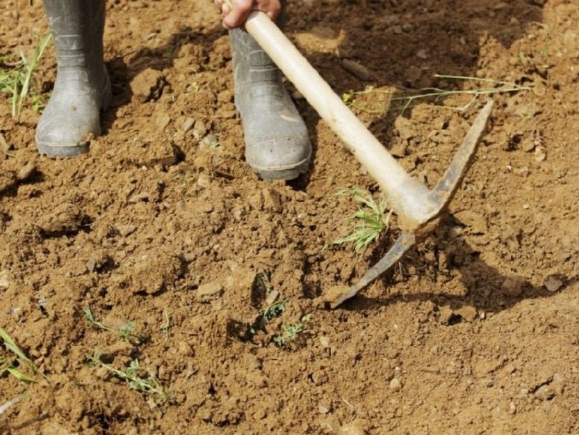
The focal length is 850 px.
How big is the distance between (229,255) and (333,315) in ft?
1.20

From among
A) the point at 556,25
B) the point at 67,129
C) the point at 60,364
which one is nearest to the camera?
the point at 60,364

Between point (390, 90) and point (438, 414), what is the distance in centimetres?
138

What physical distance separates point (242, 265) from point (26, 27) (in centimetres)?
168

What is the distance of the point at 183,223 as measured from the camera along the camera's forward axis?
2.65m

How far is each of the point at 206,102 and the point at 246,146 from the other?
12.3 inches

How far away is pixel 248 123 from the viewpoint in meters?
2.99

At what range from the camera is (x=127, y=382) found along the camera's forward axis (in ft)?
7.53

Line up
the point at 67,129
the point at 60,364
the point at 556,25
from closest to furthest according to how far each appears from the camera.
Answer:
the point at 60,364
the point at 67,129
the point at 556,25

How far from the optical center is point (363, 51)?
3.46 metres

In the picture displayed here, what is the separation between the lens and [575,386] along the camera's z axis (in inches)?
94.2

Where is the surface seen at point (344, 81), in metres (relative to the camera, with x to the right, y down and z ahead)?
(0.21, -0.53, 3.32)

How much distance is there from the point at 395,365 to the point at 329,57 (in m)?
1.44

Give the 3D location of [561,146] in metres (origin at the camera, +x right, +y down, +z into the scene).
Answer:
(1.02, -0.27, 3.19)

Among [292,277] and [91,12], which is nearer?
[292,277]

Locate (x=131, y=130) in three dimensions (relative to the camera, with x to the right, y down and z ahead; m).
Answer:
(-0.57, -0.31, 3.08)

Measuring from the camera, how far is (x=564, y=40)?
141 inches

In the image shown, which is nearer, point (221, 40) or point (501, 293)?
point (501, 293)

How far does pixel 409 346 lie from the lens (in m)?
2.50

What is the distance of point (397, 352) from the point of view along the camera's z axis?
8.15 feet

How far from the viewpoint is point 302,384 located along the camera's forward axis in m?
2.37

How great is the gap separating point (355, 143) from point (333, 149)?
0.68 meters
